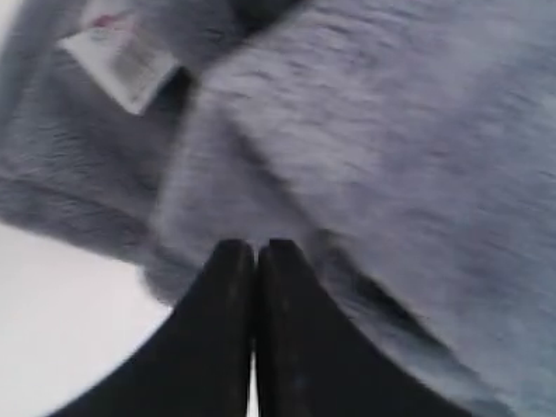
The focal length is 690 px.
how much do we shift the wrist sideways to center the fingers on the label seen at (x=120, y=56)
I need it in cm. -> 4.2 cm to the left, more or less.
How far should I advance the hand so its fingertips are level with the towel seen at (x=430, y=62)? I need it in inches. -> Around 0.6 in forward.
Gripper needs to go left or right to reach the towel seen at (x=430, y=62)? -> Should be right.
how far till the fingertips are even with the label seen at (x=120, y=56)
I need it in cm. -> It's 12.1 cm.
